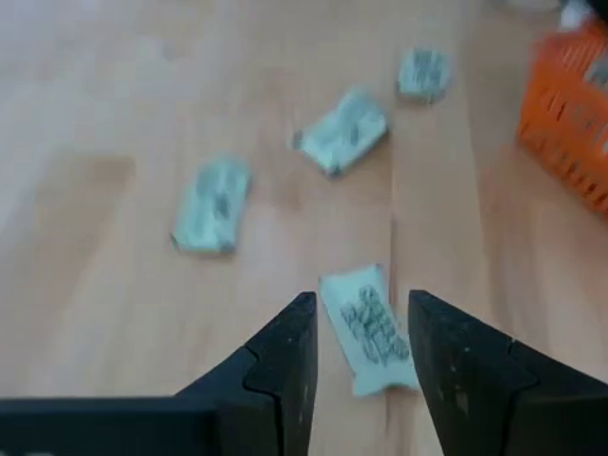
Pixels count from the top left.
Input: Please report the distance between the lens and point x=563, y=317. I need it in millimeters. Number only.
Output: 182
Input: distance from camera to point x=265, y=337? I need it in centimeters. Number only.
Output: 7.8
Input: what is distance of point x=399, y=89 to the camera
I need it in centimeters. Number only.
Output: 26.1
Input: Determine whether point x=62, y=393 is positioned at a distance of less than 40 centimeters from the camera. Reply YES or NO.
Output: YES
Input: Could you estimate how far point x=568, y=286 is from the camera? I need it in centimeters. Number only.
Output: 19.0
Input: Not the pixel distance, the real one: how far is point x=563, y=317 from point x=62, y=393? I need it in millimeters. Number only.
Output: 215
